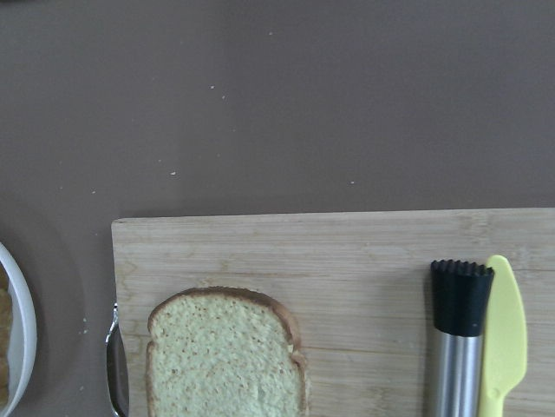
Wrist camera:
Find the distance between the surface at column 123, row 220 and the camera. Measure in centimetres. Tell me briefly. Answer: 30.3 cm, roughly.
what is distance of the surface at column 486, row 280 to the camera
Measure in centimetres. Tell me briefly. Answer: 21.7 cm from the camera.
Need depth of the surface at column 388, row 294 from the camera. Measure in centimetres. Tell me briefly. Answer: 25.7 cm from the camera.
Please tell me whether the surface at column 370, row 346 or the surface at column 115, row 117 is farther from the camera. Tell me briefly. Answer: The surface at column 115, row 117 is the farther one.
